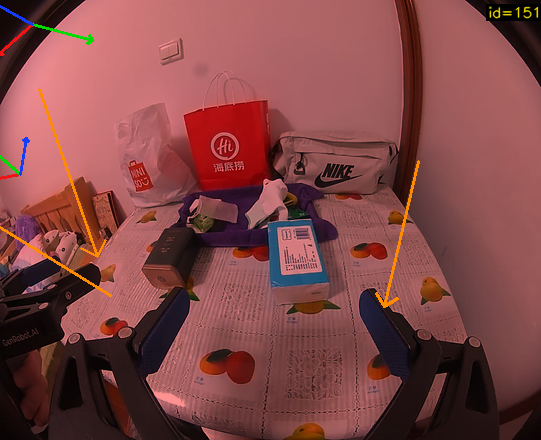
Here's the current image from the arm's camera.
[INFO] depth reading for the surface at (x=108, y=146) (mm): 641
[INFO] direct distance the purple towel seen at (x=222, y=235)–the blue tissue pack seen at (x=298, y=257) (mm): 179
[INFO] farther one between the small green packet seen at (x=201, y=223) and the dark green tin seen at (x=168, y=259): small green packet
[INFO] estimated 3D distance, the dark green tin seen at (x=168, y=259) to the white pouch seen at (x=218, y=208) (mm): 212
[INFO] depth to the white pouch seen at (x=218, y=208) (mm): 521
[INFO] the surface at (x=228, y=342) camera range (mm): 284
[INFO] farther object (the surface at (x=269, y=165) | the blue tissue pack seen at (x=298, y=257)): surface at (x=269, y=165)
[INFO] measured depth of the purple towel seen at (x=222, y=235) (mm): 433
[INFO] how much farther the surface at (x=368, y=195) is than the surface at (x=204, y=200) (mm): 85
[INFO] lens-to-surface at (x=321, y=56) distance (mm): 472
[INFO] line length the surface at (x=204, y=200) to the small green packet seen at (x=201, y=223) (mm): 70
